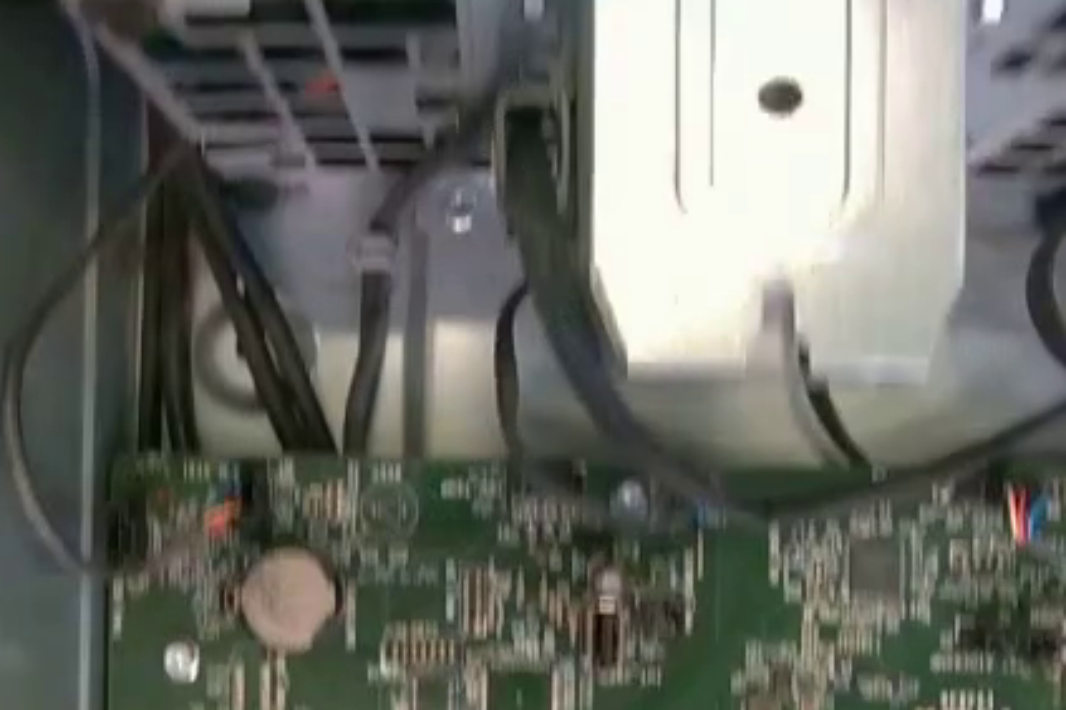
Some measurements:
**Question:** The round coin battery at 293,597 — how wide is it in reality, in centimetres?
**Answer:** 2.2 centimetres

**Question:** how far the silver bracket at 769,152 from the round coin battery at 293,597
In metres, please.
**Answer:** 0.127 metres

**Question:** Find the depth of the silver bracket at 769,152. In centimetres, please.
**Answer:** 12.8 centimetres

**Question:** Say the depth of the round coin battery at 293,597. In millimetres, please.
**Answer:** 207 millimetres

